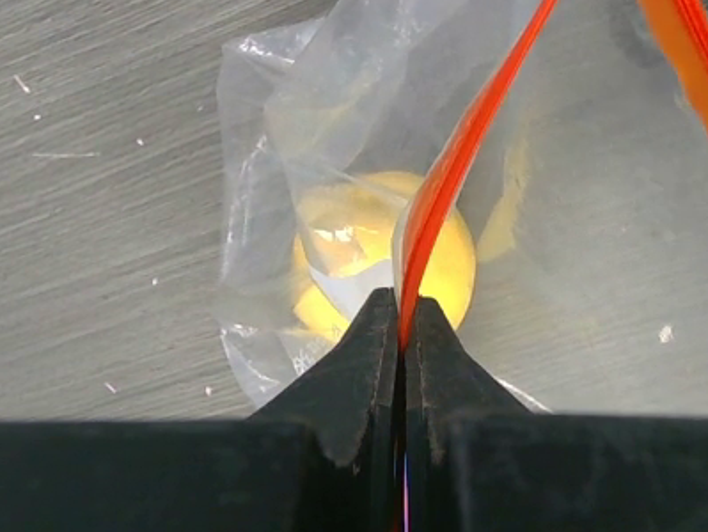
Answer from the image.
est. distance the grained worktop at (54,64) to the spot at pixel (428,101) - 0.188 meters.
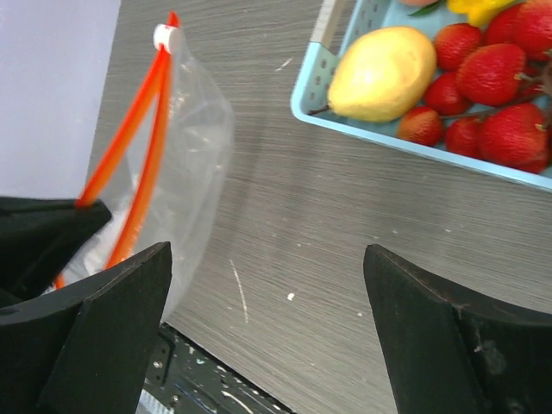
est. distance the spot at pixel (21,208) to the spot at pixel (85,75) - 0.577 meters.
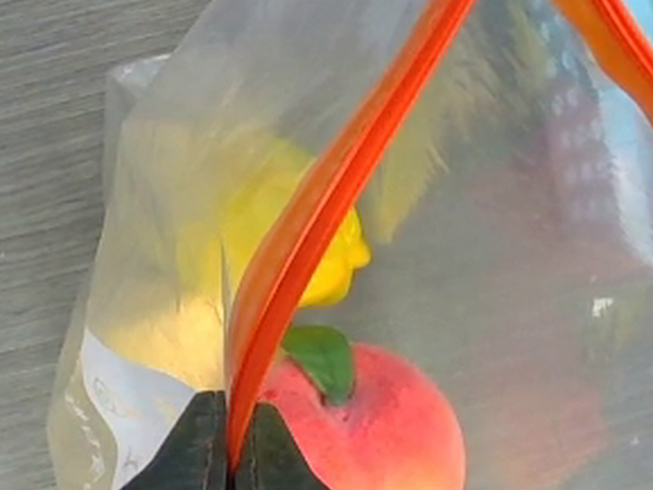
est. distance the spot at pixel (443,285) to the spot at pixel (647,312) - 0.093 meters.
